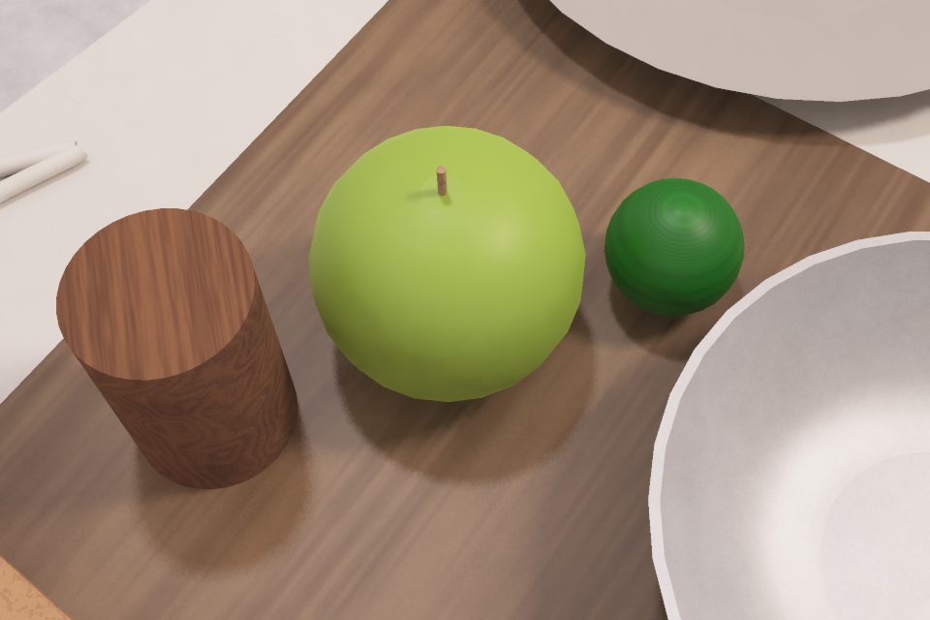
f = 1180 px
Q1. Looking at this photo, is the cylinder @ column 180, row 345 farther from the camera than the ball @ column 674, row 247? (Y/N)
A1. N

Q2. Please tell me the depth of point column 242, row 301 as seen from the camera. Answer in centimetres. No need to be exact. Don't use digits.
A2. thirty centimetres

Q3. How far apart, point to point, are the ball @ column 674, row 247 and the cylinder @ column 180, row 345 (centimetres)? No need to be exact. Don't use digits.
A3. fourteen centimetres

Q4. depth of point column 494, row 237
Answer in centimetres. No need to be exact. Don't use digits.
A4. thirty-one centimetres

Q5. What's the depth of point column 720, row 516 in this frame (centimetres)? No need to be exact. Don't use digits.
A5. thirty-three centimetres

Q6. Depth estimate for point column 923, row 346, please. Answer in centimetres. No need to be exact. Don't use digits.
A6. thirty-six centimetres

